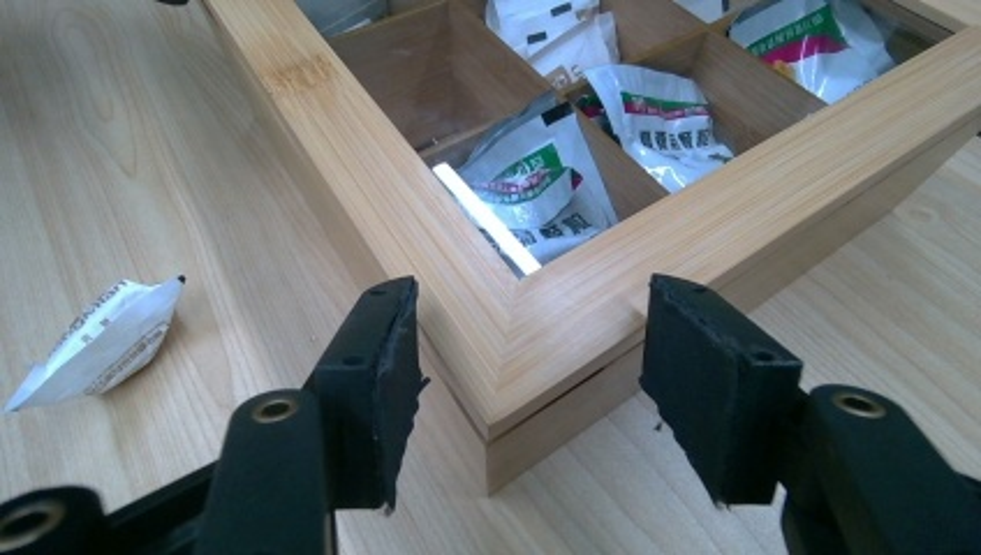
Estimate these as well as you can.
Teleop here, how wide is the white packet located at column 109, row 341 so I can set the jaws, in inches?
1.0
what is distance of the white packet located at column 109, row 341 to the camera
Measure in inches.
7.1
